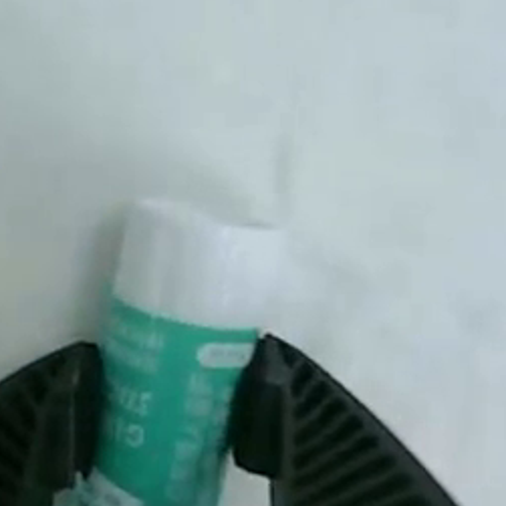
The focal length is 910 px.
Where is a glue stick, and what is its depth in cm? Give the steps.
Pixel: (184, 273)
Opposite edges: (97, 452), (222, 482)
Apparent size = sqrt((222 - 97)^2 + (482 - 452)^2) = 129 px
Actual size ≈ 1.9 cm
Depth = focal length * actual size / apparent size = 910 * 1.9 / 129 = 13.4 cm
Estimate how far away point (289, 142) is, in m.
0.143
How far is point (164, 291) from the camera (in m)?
0.127
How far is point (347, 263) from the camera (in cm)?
14.7
